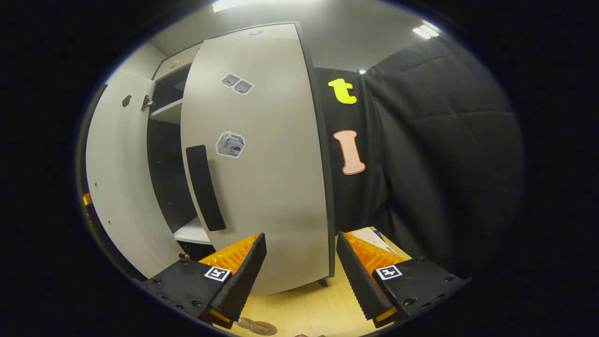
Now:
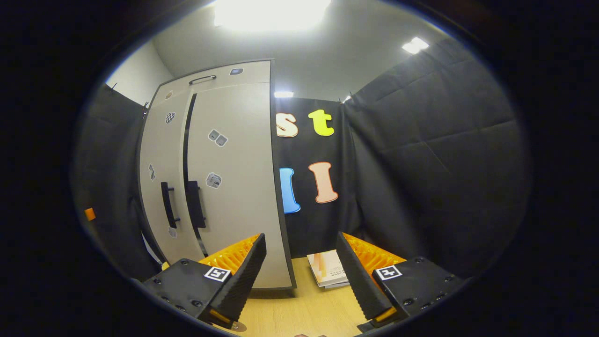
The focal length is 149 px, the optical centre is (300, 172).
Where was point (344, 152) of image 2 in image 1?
[368, 122]
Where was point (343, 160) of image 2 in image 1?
[367, 129]
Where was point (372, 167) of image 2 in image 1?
[400, 137]
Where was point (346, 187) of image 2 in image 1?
[372, 158]
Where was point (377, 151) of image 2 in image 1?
[405, 121]
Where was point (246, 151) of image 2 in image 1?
[281, 102]
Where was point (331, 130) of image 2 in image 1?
[354, 98]
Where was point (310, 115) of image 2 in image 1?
[329, 83]
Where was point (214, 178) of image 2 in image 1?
[232, 140]
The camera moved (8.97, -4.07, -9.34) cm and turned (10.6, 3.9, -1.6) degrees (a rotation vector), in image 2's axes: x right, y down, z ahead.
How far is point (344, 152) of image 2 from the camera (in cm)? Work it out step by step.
Same point in image 1: (368, 122)
Lens distortion: too large to triangulate
Estimated depth: about 113.5 cm
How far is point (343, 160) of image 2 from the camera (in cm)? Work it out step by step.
Same point in image 1: (367, 129)
Lens distortion: too large to triangulate
Estimated depth: about 112.3 cm
